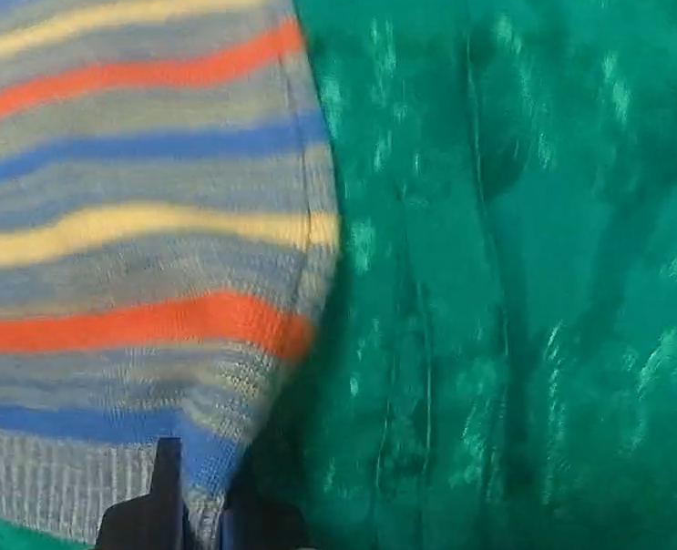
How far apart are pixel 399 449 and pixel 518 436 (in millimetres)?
24

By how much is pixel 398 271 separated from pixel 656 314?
0.182 ft

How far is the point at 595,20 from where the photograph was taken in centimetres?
12.6

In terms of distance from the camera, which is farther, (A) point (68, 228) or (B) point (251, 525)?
(A) point (68, 228)

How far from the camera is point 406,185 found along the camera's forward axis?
11.7 cm

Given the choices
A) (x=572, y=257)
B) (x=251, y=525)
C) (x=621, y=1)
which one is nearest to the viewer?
(x=251, y=525)

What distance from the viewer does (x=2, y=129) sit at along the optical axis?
0.150 meters

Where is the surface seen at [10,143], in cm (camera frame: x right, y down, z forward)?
(-9.9, -4.3, 14.8)

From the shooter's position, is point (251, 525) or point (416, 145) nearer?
point (251, 525)

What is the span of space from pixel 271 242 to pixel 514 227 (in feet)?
0.165

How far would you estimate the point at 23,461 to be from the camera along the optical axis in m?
0.118

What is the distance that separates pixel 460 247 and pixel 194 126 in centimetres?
7.1

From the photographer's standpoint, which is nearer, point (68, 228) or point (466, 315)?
point (466, 315)

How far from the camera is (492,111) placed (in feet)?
0.393

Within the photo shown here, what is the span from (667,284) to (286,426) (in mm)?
85

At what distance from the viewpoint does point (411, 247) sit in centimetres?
11.4

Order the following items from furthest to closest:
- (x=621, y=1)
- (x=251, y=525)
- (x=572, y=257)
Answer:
(x=621, y=1)
(x=572, y=257)
(x=251, y=525)

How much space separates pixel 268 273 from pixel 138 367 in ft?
0.119

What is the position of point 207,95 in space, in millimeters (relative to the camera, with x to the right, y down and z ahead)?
(-32, -46, 135)

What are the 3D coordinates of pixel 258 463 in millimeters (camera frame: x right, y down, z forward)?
(-15, 39, 110)

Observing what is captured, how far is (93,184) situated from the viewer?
13.7 cm

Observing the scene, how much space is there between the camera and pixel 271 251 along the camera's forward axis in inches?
4.51

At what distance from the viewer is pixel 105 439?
4.46 inches
